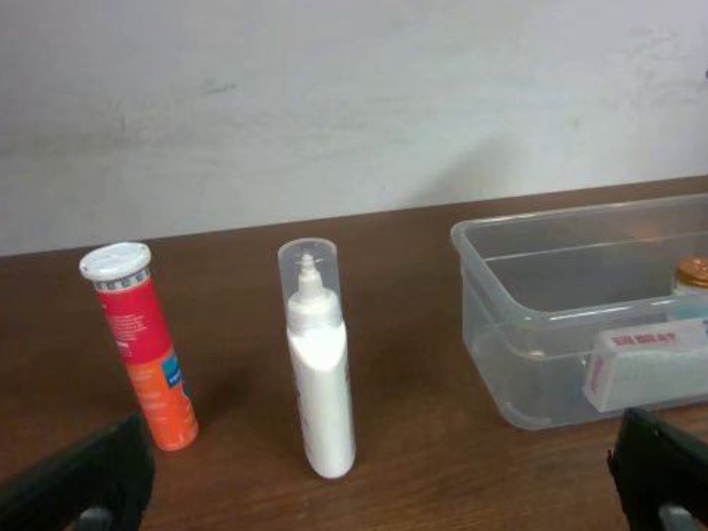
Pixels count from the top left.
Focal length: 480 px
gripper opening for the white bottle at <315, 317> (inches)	1.1
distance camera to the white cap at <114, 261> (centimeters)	25.0
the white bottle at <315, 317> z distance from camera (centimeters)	24.0
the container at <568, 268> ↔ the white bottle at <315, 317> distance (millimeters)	243
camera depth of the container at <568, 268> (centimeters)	39.6
